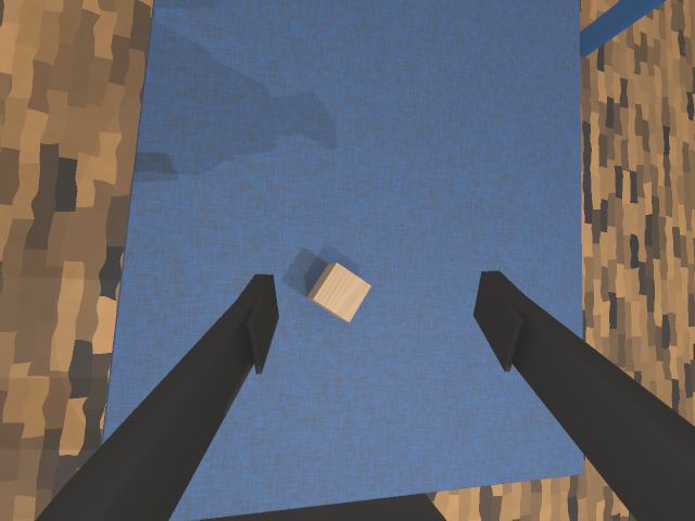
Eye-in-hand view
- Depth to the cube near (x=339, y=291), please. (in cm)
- 32.9 centimetres
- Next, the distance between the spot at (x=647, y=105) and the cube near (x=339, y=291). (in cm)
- 243.4 centimetres
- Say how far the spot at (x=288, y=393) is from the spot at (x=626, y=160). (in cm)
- 220.8 centimetres
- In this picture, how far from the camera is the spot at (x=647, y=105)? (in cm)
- 183.5 centimetres
